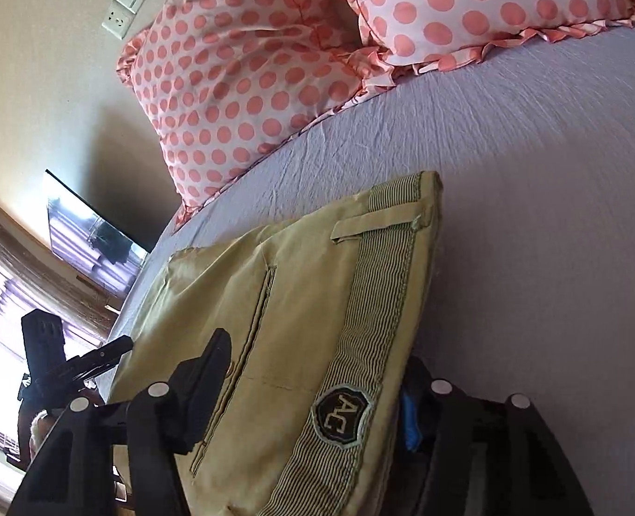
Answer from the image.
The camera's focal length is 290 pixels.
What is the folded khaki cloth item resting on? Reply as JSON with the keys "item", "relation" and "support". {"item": "folded khaki cloth item", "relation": "on", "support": "bed"}
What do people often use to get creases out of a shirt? An iron
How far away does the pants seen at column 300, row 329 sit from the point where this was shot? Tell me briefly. Depth: 12.1 centimetres.
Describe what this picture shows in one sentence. Black gripper jaws are near a folded khaki cloth item on a bed with a grey sheet and pink-dotted pillows, with a screen and a bright window in the background.
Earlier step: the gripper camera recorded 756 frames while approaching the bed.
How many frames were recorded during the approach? 756 frames
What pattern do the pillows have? Pink polka dots
